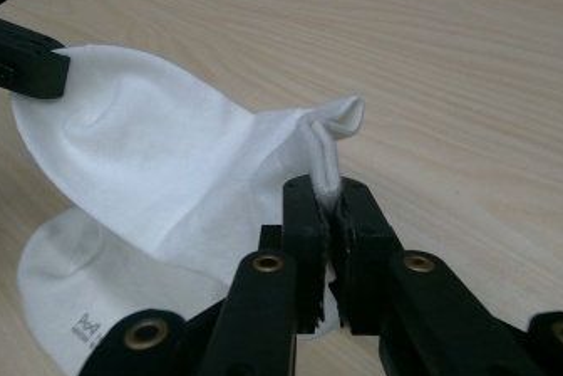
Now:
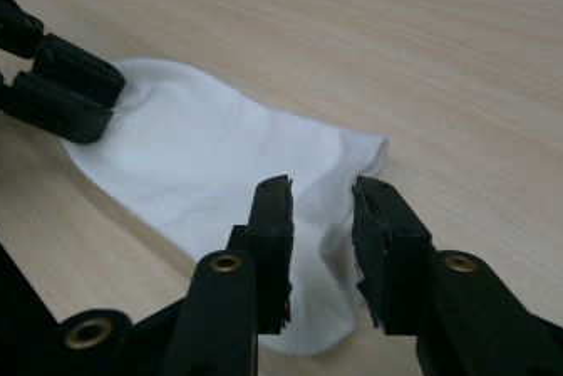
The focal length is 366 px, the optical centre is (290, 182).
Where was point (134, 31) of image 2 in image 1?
hidden
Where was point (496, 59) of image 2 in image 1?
[412, 195]
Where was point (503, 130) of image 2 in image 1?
hidden
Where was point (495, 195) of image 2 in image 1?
hidden
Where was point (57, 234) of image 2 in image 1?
out of view
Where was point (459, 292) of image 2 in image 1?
on the gripper
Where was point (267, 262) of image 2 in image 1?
on the gripper
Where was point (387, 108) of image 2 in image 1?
hidden
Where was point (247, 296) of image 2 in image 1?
on the gripper
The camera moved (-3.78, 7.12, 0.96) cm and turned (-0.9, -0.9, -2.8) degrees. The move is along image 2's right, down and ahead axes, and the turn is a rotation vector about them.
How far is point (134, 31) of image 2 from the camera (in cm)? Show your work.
Match in image 1: hidden, so can't triangulate
Estimated depth ~ 24.7 cm
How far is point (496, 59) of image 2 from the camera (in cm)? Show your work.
Match in image 1: (412, 195)
Lens distortion: small
Without the rotation = (412, 195) rotated by (0.9, 0.9, 2.8) degrees = (418, 195)
Parallax in y = 195 - 59 = 136 px
Pixels from centre = 195 - 182 = 13 px
Depth = (focal length * move down - pixels from centre * move ahead) / parallax = (366 * 7.12 - 13 * 0.96) / 136 = (2605.92 - 12.48) / 136 = 2593.44 / 136 = 19.1 cm
